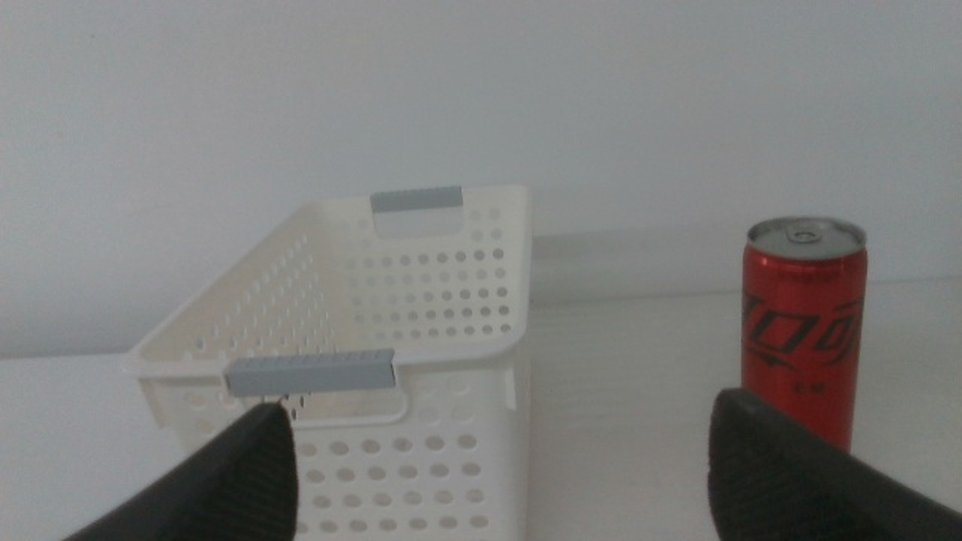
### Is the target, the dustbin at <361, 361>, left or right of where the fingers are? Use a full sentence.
Relative to the end effector, the dustbin at <361, 361> falls on the left.

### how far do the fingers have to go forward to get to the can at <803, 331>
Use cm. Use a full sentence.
The forward distance from the fingertips along the tool axis to the can at <803, 331> is 18.5 cm.

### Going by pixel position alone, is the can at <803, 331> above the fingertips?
Yes.

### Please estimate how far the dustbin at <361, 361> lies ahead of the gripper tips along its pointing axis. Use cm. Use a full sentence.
In the pointing direction, the distance still to close between the jaws and the dustbin at <361, 361> is 15.3 cm.

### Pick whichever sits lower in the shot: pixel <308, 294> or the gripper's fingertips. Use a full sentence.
The gripper's fingertips are lower in the shot.

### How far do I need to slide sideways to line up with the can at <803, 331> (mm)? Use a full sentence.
The lateral offset of the can at <803, 331> from the gripper fingertips is 145 mm to the right.

